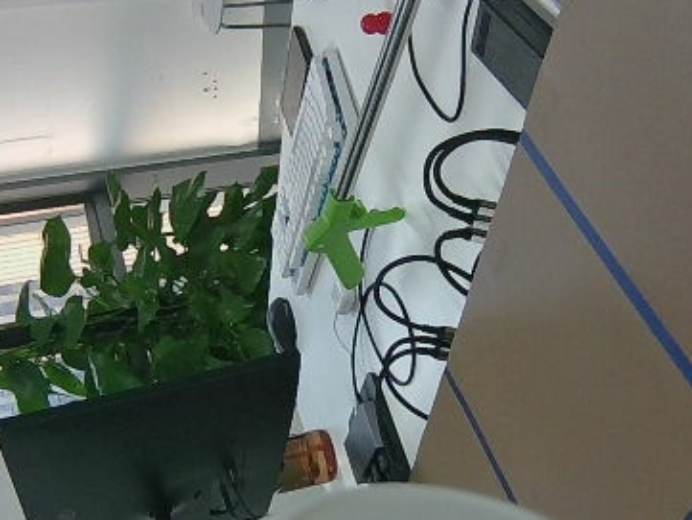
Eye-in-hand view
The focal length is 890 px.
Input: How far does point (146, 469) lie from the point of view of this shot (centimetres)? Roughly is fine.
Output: It's about 100cm away.
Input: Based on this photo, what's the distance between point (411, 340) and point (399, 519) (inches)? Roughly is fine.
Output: That's roughly 29in.
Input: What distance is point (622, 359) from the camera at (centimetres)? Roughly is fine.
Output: It's about 50cm away.
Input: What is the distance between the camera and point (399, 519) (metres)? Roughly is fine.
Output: I'd estimate 0.12m.
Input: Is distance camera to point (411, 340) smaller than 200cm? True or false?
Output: True.
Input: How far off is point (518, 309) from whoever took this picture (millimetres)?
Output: 602mm from the camera.
